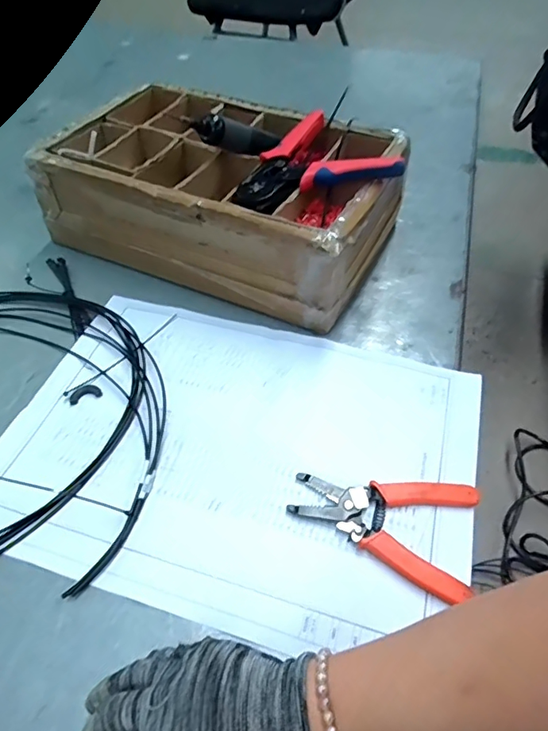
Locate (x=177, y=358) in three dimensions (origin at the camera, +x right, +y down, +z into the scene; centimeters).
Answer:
(-10.2, -0.7, 52.5)

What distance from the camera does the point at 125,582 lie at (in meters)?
0.377

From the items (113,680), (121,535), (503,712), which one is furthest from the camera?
(121,535)

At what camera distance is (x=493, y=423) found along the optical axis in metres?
1.087

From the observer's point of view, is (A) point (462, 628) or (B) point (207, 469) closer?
(A) point (462, 628)

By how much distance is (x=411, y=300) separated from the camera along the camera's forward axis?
57.9 centimetres

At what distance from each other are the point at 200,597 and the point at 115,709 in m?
0.099

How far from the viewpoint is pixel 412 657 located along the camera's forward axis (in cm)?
25.6

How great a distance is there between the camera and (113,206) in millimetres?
572

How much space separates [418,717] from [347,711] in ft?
0.115

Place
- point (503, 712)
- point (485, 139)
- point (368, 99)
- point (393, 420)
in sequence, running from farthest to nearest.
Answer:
point (485, 139) > point (368, 99) > point (393, 420) > point (503, 712)

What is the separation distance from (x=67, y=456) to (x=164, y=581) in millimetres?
152

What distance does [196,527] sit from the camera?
15.92 inches

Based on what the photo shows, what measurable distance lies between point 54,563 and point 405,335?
1.311 feet

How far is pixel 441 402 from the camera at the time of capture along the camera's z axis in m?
0.488

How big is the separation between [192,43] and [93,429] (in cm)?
116.8

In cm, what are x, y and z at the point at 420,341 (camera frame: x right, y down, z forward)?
(15.9, -2.6, 54.0)

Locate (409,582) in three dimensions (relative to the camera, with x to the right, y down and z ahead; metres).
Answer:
(0.102, 0.163, 0.375)

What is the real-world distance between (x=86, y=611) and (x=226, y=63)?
4.308 ft

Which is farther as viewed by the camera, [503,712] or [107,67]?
[107,67]

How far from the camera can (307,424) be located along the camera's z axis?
0.465m

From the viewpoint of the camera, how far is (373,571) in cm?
38.2

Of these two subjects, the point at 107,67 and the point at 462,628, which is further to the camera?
the point at 107,67
